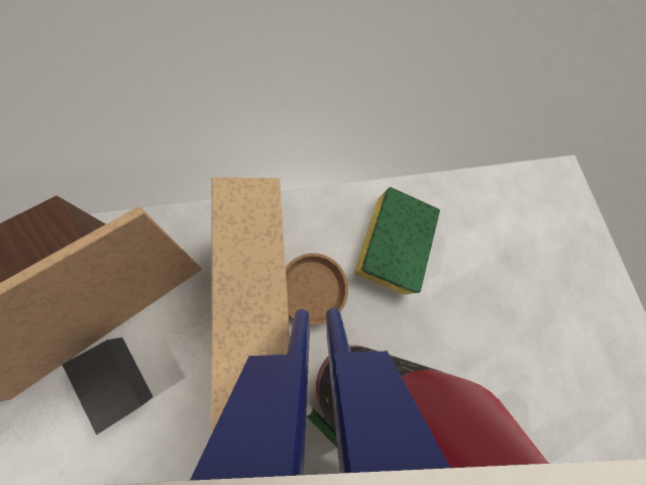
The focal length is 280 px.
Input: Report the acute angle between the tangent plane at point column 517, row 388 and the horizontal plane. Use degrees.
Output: 0°.
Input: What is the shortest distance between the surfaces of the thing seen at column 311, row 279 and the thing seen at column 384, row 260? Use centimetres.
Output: 1.3 cm.
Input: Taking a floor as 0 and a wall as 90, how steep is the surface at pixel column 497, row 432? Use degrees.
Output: 63°.
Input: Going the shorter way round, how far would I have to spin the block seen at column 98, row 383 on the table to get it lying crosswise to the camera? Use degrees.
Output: 57°.
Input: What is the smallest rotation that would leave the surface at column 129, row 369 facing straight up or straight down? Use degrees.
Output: 90°.
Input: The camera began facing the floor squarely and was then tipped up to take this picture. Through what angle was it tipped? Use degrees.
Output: 19°.
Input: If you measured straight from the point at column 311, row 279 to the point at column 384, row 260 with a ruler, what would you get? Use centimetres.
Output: 6.8 cm.
